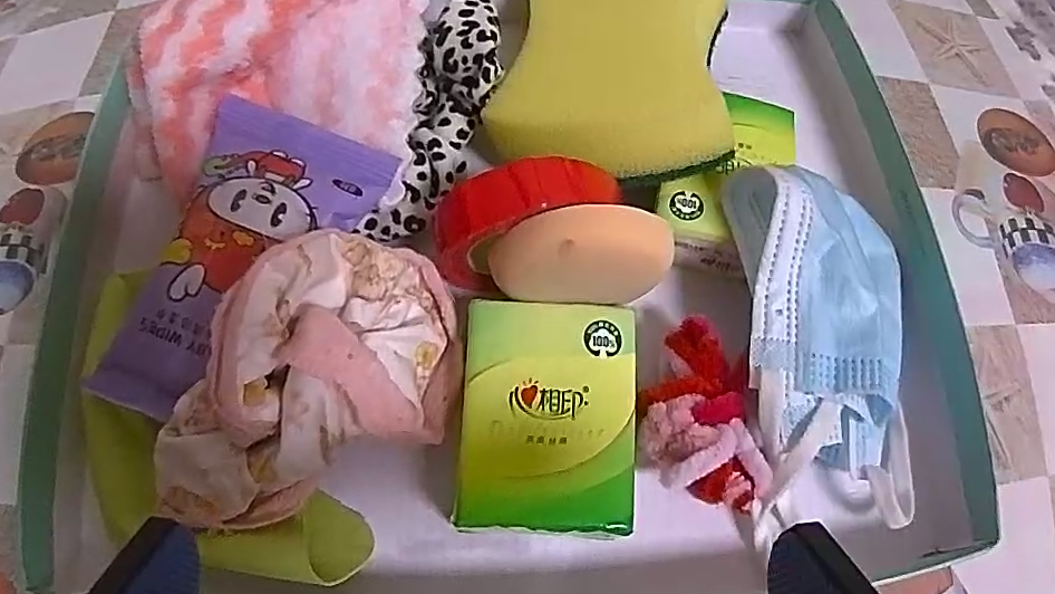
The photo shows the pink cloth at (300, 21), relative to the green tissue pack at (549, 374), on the left.
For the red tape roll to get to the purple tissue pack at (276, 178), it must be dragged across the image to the left.
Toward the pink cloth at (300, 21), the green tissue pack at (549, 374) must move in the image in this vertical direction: up.
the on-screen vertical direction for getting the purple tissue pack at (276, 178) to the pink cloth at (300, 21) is up
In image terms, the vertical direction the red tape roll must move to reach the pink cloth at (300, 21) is up.
